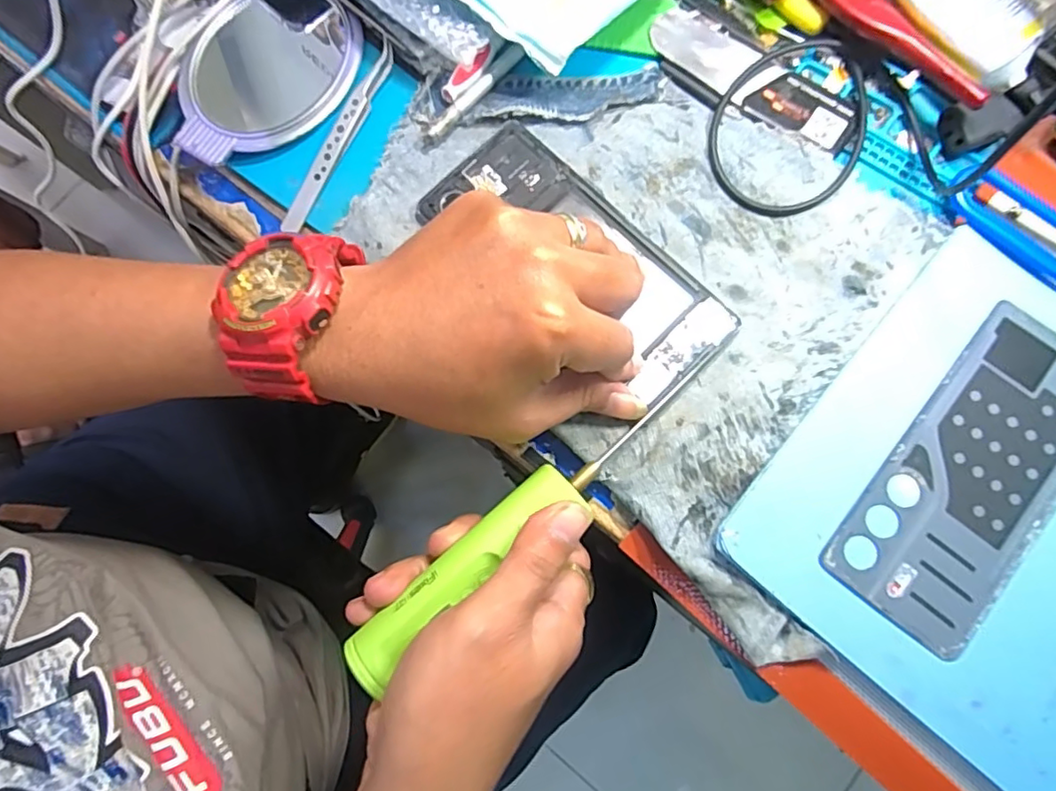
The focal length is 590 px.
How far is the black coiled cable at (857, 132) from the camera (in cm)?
30.6
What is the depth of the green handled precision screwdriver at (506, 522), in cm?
26.4
